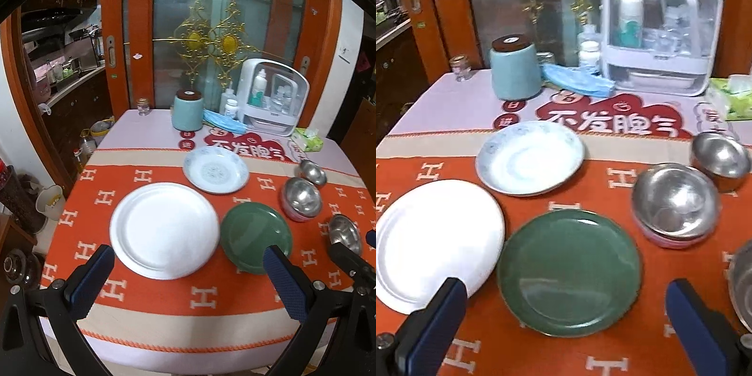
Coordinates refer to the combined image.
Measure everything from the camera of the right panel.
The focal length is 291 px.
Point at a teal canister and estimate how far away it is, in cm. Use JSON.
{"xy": [515, 72], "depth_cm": 57.2}
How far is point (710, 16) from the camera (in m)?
0.47
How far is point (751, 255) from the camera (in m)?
0.32
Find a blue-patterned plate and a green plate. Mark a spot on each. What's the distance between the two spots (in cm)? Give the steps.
Blue-patterned plate: at (531, 158), depth ≈ 49.5 cm
Green plate: at (570, 273), depth ≈ 36.0 cm
Difference across the image ≈ 17.8 cm
Depth difference = 49.5 − 36.0 = 13.5 cm
Distance = √(difference across the image² + depth difference²) = √(17.8² + 13.5²) = 22.3 cm
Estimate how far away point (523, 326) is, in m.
0.32
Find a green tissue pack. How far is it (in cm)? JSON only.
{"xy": [741, 101], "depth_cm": 52.8}
